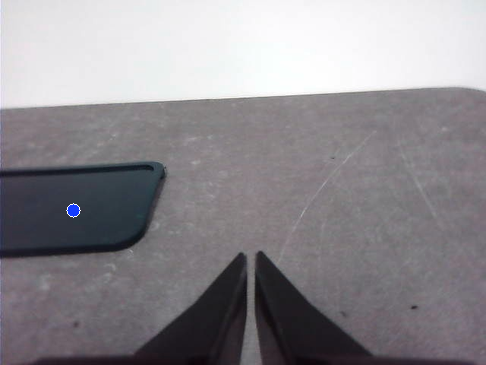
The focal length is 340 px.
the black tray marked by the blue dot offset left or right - 0.190 metres left
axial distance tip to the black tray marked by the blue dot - 0.232 metres
